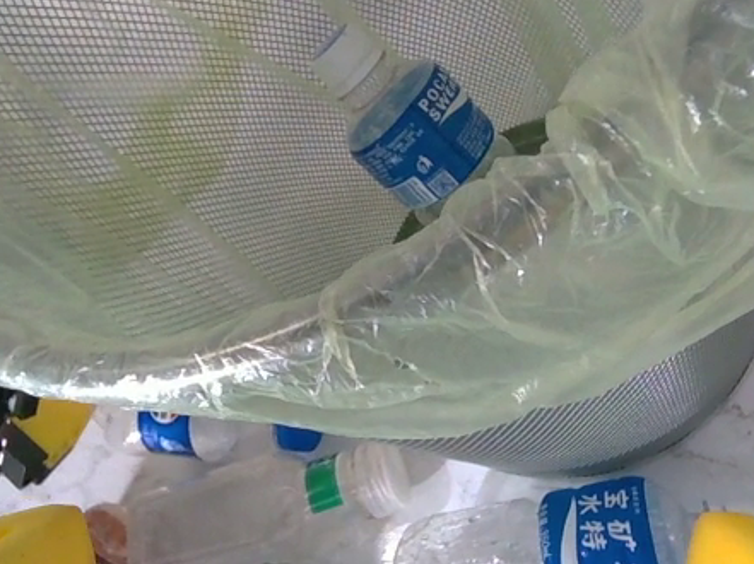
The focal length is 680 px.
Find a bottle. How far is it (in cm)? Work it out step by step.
Position in the image: (423, 135)
Endpoints: (353, 153), (446, 73)
Apparent span = √((446 - 353)² + (153 - 73)²) = 123 px
True span ≈ 5.9 cm
Distance from the camera = focal length · true span / apparent span = 680 · 5.9 / 123 = 32.6 cm
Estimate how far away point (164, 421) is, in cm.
41.9
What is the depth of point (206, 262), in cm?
28.9
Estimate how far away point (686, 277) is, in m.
0.113
